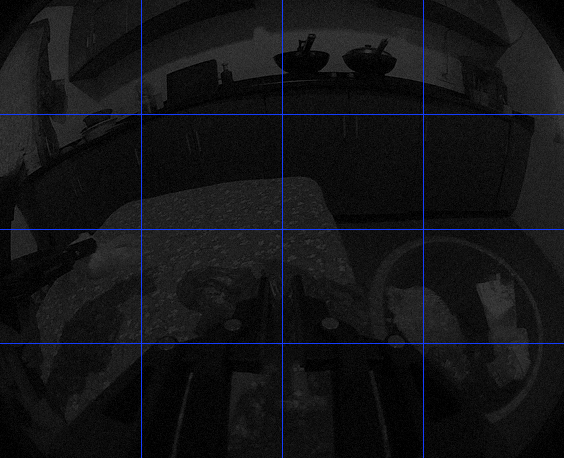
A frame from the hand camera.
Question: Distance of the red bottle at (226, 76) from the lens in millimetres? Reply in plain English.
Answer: The camera is separated from the red bottle at (226, 76) by 1149 millimetres.

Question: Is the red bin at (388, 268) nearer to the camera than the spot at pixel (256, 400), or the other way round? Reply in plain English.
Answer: Of the red bin at (388, 268) and the spot at pixel (256, 400), the one nearer the lens is the spot at pixel (256, 400).

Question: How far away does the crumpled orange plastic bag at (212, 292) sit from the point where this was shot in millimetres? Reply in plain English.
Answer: The estimated depth of the crumpled orange plastic bag at (212, 292) from the camera is 130 millimetres.

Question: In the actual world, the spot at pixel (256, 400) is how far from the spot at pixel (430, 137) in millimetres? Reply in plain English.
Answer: A straight line from the spot at pixel (256, 400) to the spot at pixel (430, 137) would be 1218 millimetres long.

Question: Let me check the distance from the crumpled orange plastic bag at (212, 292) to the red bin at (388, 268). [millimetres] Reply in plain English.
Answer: Taking depth into account, the crumpled orange plastic bag at (212, 292) and the red bin at (388, 268) are 198 millimetres apart.

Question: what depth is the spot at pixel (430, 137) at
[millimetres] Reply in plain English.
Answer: From where the picture was taken, the spot at pixel (430, 137) is about 840 millimetres away.

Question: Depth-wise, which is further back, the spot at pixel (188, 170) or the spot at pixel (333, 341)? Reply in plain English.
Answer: Given the spot at pixel (188, 170) and the spot at pixel (333, 341), the farther one from the lens is the spot at pixel (188, 170).

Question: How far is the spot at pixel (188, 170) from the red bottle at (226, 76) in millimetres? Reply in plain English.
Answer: The real-world distance between the spot at pixel (188, 170) and the red bottle at (226, 76) is approximately 728 millimetres.

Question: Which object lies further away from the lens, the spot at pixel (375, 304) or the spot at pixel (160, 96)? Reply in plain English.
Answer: Of the pair the spot at pixel (375, 304) and the spot at pixel (160, 96), the one farther out is the spot at pixel (160, 96).

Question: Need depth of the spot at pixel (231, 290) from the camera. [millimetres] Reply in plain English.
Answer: Along the camera's viewing axis, the spot at pixel (231, 290) is 131 millimetres out.

